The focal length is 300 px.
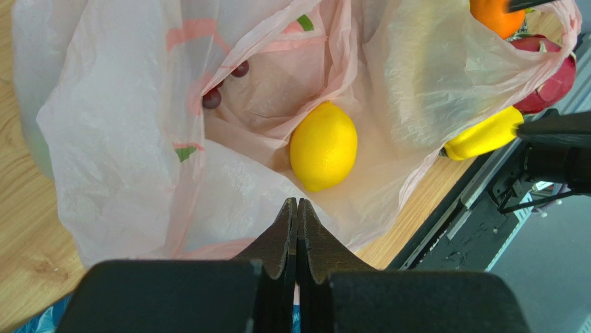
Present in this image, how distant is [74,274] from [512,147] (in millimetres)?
597

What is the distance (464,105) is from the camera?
288 millimetres

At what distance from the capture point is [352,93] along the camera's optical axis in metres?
0.342

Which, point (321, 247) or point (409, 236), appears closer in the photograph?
point (321, 247)

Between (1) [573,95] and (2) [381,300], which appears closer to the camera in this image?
(2) [381,300]

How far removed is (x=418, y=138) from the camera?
30.4 centimetres

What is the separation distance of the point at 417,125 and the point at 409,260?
8.34 inches

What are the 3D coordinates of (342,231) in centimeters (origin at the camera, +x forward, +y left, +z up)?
(26.5, -3.8, -5.5)

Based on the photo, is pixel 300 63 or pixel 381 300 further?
pixel 300 63

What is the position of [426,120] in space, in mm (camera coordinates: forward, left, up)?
(304, -129, 50)

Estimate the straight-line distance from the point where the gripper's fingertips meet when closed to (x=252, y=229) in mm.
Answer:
61

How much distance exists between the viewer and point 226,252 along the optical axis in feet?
0.632

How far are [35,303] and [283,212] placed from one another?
27.2 cm

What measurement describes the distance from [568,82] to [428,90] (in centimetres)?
20.1

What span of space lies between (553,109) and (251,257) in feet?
2.022

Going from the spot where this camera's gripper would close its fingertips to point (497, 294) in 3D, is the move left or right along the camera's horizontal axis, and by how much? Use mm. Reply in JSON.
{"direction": "right", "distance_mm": 21}

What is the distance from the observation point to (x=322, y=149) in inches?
11.07

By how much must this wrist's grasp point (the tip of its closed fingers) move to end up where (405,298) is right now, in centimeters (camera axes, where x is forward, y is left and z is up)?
(-11.9, -1.2, 0.6)

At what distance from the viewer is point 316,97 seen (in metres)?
0.330

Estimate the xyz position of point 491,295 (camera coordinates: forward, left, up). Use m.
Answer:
(0.031, -0.020, -0.013)

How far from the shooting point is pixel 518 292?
52.1cm

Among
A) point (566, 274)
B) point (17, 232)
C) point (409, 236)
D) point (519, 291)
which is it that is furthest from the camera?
point (566, 274)

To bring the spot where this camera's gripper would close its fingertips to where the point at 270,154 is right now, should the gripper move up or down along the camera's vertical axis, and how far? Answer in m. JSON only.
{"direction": "up", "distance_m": 0.033}

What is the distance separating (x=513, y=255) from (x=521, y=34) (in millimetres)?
349

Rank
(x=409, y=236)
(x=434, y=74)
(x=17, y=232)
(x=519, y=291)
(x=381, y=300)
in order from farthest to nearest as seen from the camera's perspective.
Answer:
(x=519, y=291) → (x=409, y=236) → (x=434, y=74) → (x=17, y=232) → (x=381, y=300)

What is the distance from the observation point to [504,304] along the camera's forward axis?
0.099 feet

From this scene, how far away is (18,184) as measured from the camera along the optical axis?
240 millimetres
